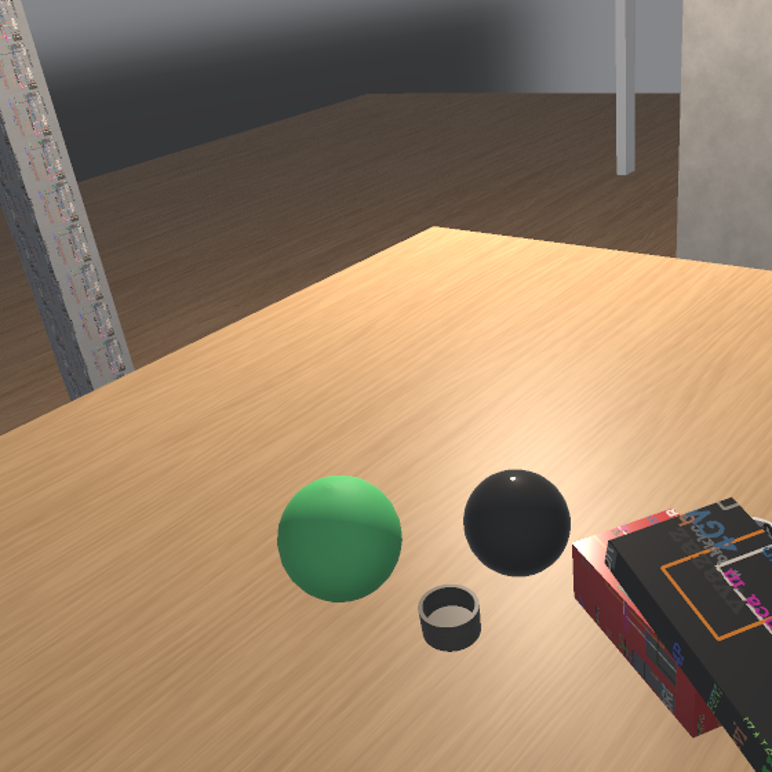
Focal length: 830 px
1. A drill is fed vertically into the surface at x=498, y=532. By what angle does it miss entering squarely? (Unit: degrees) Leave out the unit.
65
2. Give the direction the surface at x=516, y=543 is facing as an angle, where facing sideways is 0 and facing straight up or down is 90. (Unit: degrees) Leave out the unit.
15
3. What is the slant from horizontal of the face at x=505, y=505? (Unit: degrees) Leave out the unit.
35
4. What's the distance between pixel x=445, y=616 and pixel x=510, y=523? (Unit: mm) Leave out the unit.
59
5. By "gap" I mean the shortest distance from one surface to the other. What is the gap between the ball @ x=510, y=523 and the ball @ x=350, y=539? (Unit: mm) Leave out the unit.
33
